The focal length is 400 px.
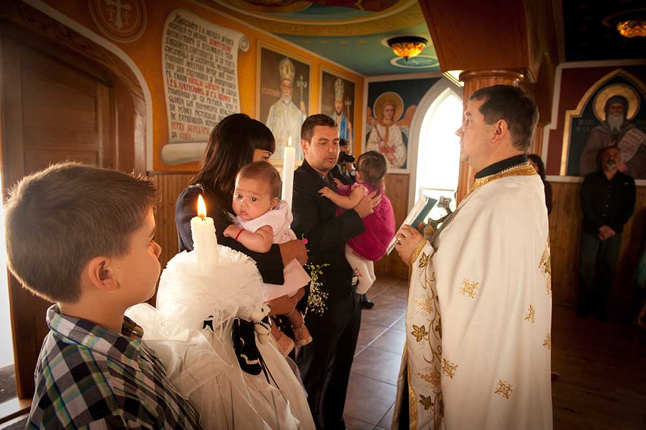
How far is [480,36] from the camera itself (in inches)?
87.0

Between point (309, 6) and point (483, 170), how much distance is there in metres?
2.85

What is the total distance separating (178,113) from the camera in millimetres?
3570

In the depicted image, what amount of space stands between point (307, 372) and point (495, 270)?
114cm

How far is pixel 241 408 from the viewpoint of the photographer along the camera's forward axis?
83 cm

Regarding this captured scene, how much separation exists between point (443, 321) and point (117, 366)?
3.97ft

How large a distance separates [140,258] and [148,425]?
293mm

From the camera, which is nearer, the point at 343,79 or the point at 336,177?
the point at 336,177

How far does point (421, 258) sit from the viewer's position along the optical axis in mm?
1668

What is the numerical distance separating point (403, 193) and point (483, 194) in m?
5.15

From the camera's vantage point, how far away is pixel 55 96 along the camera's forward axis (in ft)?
9.21

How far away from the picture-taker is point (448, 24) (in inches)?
87.4

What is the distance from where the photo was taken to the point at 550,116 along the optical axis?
17.7 feet

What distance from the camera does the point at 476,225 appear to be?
1524 mm

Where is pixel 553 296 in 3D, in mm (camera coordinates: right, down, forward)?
(3262, 1150, 5664)

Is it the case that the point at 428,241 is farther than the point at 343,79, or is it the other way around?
the point at 343,79

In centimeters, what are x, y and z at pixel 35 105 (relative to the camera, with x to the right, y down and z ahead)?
(-192, -73, 268)

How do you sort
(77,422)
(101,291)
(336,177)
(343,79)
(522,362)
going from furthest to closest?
(343,79), (336,177), (522,362), (101,291), (77,422)

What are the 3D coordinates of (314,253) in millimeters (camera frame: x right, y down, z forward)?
(-42, 200, 2064)

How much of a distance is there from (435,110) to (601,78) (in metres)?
2.24

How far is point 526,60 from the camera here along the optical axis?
2195 mm

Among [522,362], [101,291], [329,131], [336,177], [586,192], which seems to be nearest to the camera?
[101,291]

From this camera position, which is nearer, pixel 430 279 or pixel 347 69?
pixel 430 279
